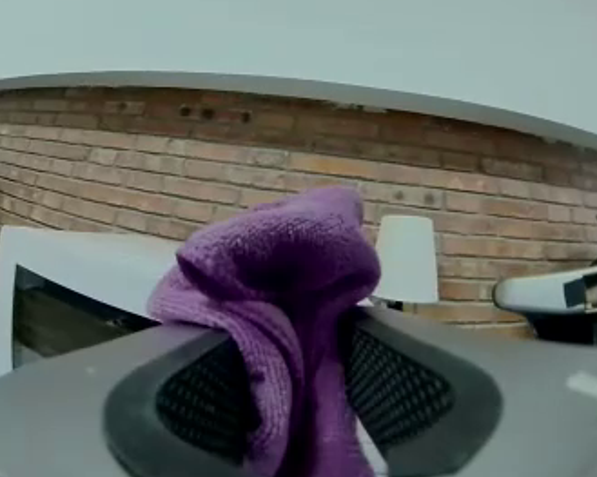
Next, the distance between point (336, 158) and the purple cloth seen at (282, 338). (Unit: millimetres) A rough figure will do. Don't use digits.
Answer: six hundred fifty-nine millimetres
